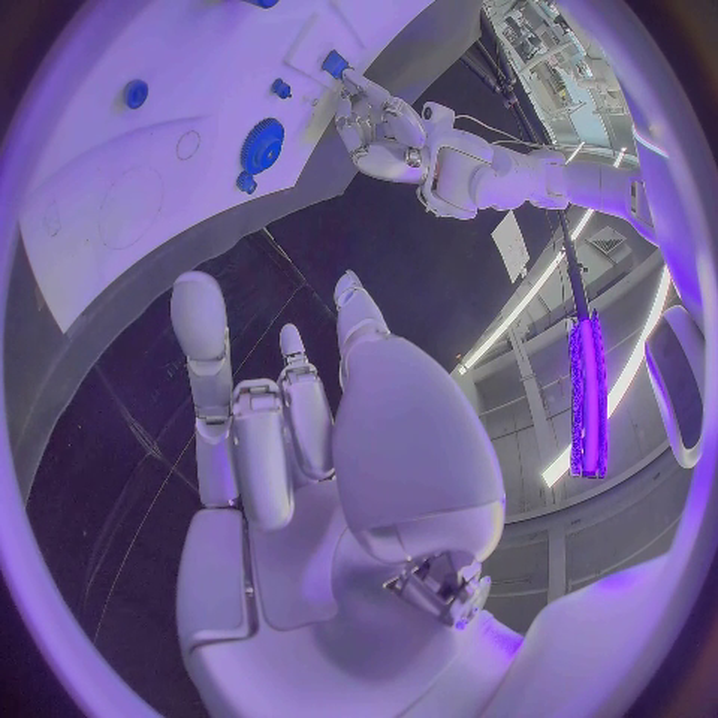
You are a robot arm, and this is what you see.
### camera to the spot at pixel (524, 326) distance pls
Approximately 234.3 centimetres.

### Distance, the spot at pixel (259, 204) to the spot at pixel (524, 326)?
Just about 337.3 centimetres.

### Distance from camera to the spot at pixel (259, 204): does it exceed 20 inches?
No

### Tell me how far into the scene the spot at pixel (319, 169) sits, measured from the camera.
Roughly 38.9 centimetres from the viewpoint.

